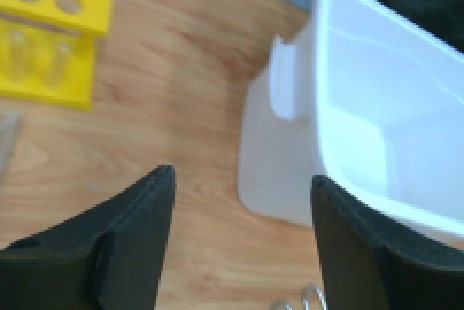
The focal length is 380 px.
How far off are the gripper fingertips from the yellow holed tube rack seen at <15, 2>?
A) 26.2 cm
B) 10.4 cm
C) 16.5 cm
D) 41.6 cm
A
